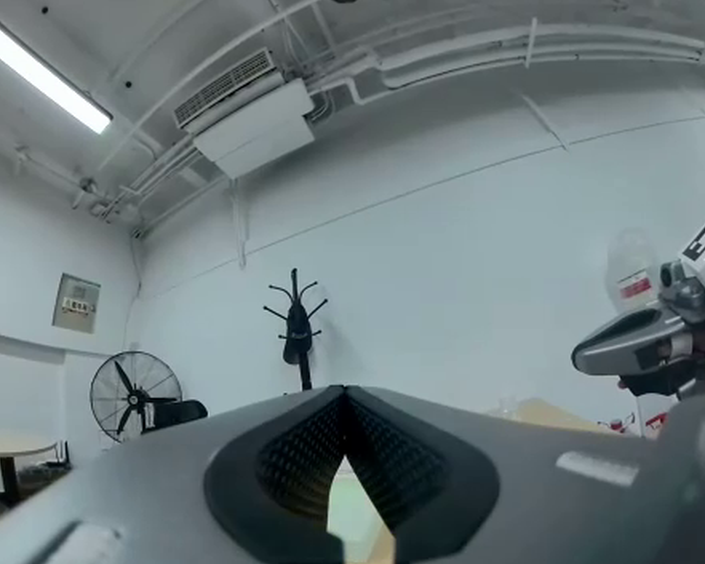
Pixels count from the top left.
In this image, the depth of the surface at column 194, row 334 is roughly six feet.
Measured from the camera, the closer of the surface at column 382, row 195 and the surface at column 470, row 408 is the surface at column 470, row 408.
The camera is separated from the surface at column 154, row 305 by seven feet.
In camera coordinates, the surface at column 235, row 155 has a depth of five feet.
